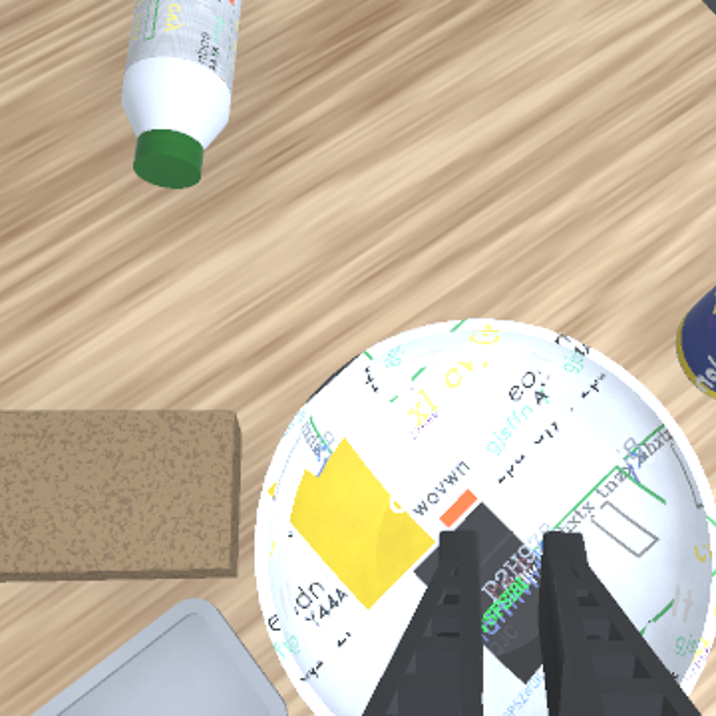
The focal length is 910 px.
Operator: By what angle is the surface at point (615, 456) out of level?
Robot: 41 deg.
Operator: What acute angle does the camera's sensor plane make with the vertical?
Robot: 71 deg.
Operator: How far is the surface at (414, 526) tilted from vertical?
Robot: 90 deg.
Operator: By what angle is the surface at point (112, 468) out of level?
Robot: 0 deg.
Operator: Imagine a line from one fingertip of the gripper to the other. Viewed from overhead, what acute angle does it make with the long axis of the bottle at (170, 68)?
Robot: 89 deg.
